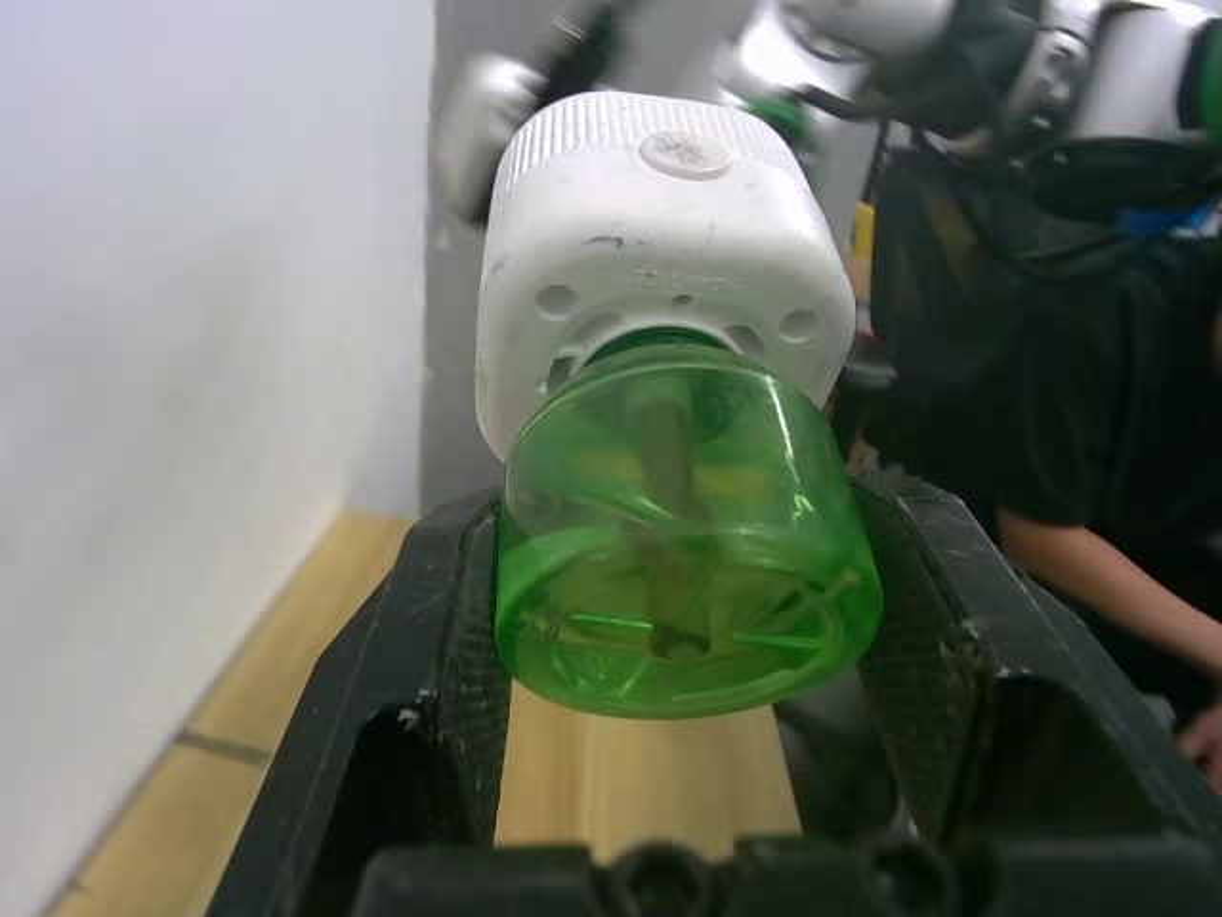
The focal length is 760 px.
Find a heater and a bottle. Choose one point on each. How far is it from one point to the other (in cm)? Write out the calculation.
Heater: at (657, 251), depth ≈ 9.7 cm
Bottle: at (678, 554), depth ≈ 7.5 cm
Difference in the image plane ≈ 3.6 cm
Depth difference = 9.7 − 7.5 = 2.2 cm
Straight-line distance = √(difference in the image plane² + depth difference²) = √(3.6² + 2.2²) = 4.2 cm
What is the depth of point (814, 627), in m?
0.081
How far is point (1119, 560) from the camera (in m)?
0.840
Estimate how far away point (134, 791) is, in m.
0.386
